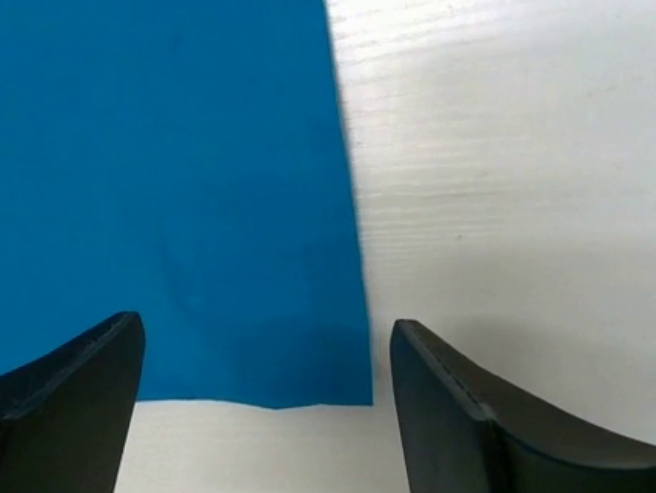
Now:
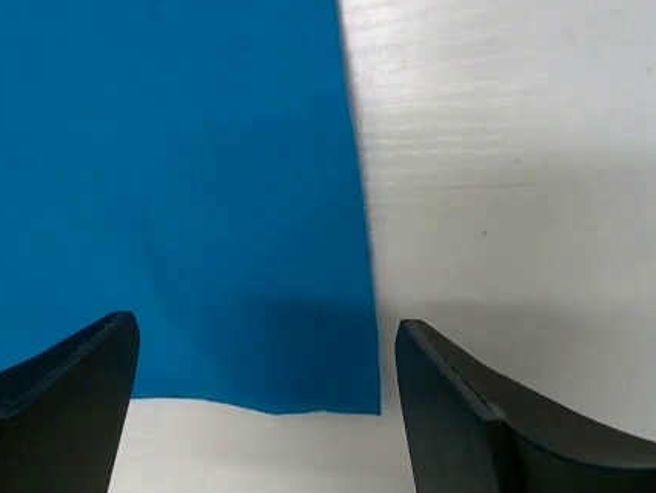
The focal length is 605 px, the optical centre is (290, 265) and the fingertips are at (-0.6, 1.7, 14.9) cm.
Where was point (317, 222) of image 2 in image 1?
[316, 243]
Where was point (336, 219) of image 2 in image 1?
[332, 241]
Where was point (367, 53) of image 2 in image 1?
[356, 85]
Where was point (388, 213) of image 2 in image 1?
[378, 235]
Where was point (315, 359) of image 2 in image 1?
[314, 361]
